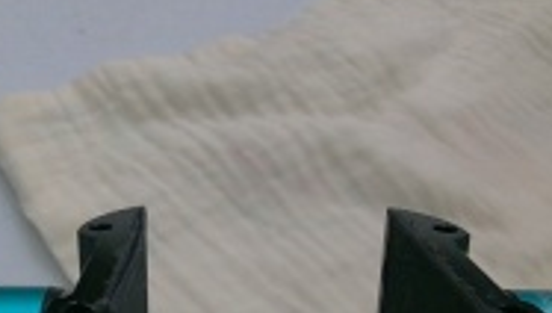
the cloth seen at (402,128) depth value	9.8 inches
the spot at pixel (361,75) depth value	10.5 inches
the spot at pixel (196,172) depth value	8.4 inches
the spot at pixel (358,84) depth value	10.4 inches
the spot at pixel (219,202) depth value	8.1 inches
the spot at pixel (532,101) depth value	10.8 inches
